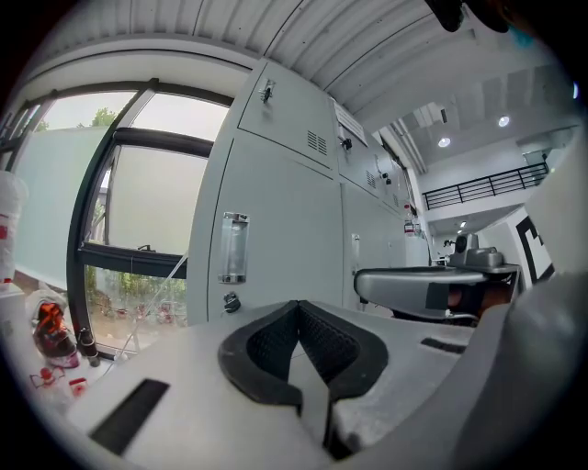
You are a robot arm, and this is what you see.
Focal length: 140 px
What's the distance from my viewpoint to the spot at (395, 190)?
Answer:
0.687 m
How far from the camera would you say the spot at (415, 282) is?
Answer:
0.075 m
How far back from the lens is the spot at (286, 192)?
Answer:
0.267 m
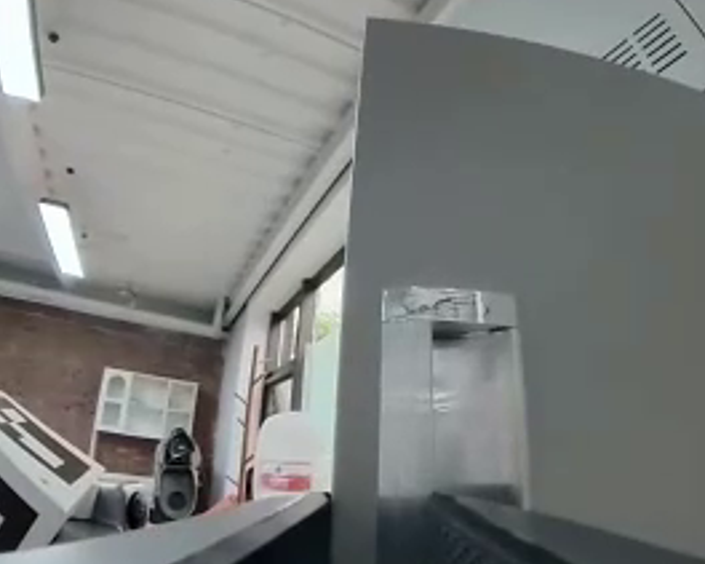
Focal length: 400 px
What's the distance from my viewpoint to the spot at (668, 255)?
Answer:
0.117 m
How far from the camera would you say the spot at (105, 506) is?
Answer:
0.139 m
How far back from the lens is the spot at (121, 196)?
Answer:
2.842 m
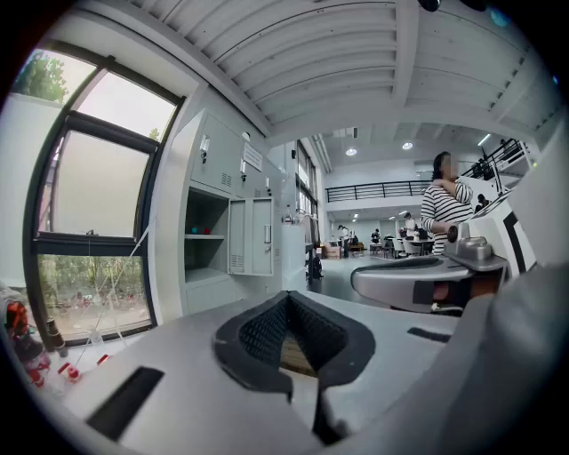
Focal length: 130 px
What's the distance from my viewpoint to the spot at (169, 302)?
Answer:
0.457 m
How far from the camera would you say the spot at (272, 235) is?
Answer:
0.686 m
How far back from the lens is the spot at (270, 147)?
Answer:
2.050 m
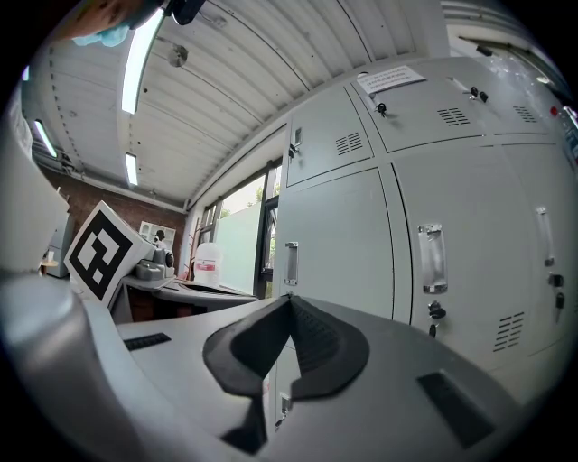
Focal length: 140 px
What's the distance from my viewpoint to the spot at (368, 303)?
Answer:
0.205 m
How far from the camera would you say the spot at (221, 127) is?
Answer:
1.518 m
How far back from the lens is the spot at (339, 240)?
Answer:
0.273 m
